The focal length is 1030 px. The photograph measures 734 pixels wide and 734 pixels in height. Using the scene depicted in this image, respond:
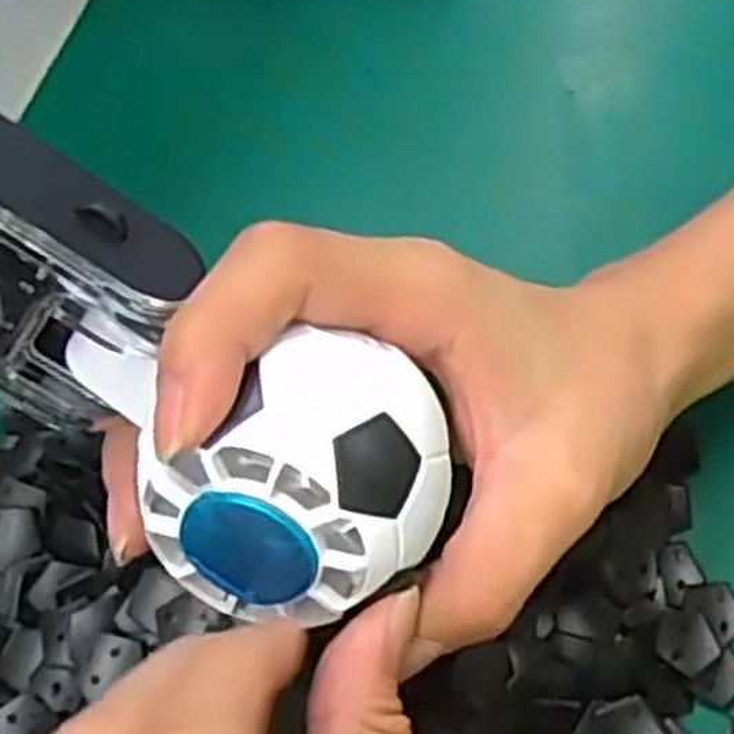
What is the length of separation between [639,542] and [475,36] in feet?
0.703

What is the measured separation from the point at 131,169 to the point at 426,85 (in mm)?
126

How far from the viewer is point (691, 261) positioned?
0.875ft

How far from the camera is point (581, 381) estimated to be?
233 mm

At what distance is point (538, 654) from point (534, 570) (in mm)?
74

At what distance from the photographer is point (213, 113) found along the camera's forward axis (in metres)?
0.433

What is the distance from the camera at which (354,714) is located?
0.651 feet

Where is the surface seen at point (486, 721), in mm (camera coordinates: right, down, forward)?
(32, 94, 275)

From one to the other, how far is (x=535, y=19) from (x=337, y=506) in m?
0.273

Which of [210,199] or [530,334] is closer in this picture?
[530,334]

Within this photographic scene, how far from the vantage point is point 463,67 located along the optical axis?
0.404 metres

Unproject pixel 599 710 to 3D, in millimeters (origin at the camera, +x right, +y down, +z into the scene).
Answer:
(63, 92, 275)

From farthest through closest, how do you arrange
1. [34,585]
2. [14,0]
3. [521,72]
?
1. [14,0]
2. [521,72]
3. [34,585]

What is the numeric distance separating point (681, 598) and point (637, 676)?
29 millimetres

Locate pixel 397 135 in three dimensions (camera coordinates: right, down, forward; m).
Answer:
(0.013, -0.093, 0.411)

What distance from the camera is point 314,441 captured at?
0.629 feet

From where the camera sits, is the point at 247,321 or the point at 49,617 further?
the point at 49,617

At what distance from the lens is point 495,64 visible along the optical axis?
40.0 centimetres

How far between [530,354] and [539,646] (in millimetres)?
99

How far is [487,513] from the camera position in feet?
0.727

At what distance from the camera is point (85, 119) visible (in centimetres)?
43.8

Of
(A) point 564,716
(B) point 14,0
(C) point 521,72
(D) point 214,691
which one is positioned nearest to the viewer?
(D) point 214,691

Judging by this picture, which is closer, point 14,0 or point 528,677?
point 528,677
